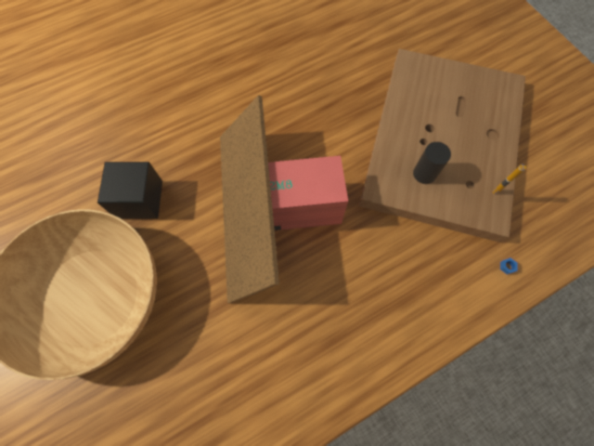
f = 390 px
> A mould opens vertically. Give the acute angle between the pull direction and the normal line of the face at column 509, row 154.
0°
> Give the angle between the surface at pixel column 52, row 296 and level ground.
0°
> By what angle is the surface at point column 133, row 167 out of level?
0°
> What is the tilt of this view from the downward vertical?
21°
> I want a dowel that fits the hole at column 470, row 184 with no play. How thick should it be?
0.8 cm
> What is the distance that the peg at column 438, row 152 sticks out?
4.0 cm
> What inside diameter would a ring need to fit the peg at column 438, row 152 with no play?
2.3 cm
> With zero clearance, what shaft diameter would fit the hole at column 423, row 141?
0.8 cm
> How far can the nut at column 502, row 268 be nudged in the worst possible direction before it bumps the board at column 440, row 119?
1.7 cm
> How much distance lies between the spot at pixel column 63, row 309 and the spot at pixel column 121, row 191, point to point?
11.7 cm
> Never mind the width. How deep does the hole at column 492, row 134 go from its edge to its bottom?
0.3 cm
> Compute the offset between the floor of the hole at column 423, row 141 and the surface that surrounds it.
1.0 cm
